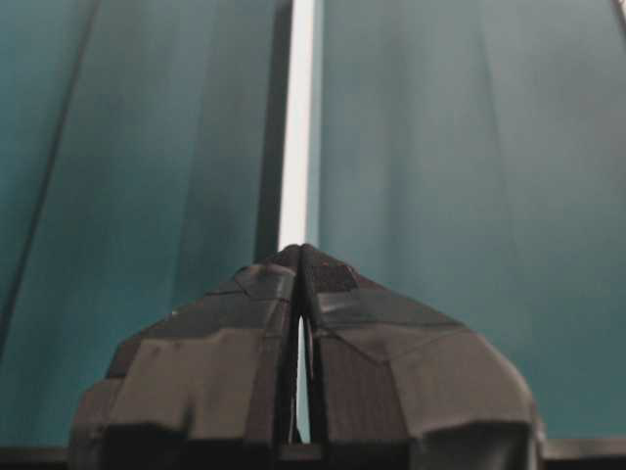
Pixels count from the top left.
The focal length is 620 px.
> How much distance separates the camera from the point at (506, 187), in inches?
17.1 inches
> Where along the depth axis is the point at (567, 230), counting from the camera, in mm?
421 millimeters
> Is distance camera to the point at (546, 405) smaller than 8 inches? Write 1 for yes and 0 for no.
0
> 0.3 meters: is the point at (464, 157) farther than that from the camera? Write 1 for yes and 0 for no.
1
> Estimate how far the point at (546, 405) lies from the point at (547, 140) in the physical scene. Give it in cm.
19.6 centimeters
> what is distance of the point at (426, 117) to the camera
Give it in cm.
45.6 centimeters
